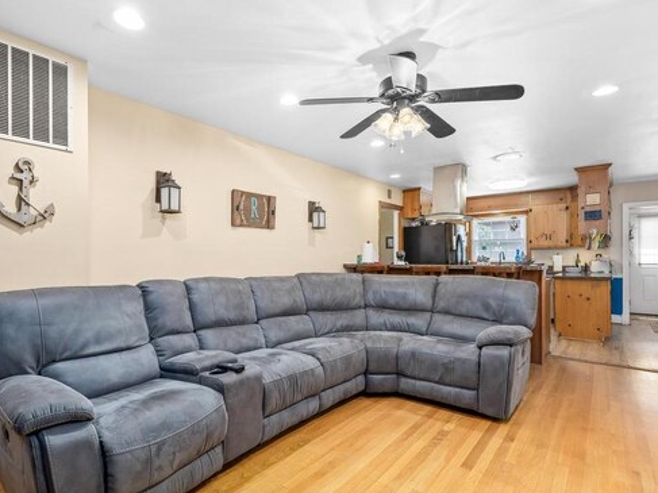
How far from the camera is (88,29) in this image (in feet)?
7.17

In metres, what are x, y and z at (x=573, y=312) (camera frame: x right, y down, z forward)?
(3.60, 1.00, 6.19)

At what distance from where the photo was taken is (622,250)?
7668 millimetres

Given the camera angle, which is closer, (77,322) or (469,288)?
(77,322)

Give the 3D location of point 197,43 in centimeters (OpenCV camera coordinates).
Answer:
(-82, -126, 239)

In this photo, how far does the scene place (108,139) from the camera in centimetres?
296

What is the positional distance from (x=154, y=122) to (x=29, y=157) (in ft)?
4.05

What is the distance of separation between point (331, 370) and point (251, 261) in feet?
5.55

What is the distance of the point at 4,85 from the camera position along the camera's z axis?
2.15 meters

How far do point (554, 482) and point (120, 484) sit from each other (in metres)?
2.23

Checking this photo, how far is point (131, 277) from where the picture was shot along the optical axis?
3079 millimetres

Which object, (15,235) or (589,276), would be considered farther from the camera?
(589,276)

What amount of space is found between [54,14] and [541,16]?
2651 millimetres

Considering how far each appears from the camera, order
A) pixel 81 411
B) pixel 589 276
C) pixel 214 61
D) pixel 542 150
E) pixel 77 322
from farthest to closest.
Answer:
pixel 589 276 → pixel 542 150 → pixel 214 61 → pixel 77 322 → pixel 81 411

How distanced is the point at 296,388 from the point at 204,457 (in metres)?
0.84

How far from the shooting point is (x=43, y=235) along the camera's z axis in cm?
230

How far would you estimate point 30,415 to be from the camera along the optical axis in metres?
1.33

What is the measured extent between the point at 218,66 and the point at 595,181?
216 inches

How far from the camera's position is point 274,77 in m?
2.89

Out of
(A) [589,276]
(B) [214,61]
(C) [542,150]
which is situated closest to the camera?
(B) [214,61]

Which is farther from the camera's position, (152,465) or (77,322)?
(77,322)

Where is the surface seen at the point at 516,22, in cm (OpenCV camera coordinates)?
(102, -124, 231)

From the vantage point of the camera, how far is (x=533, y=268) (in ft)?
15.5
